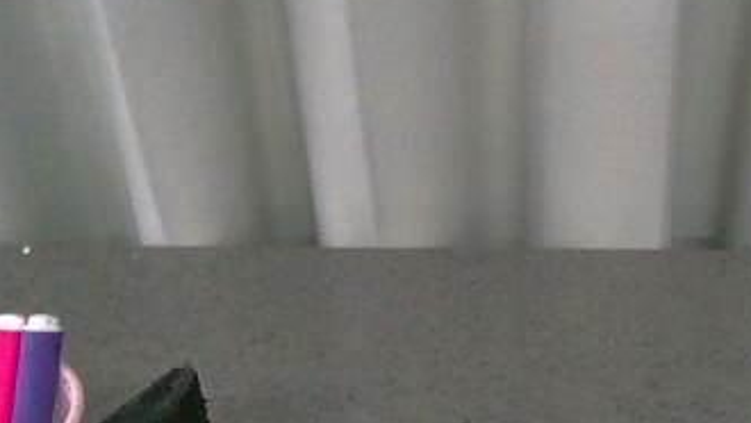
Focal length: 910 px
- How far must I translate sideways so my jaws align with the purple pen at (42, 344) (mm)? Leave out the unit. Use signs: + is right.
= -193
- How far ahead along the tool axis is the purple pen at (42, 344) from the TCP (mm)? Leave out the unit.
= 213
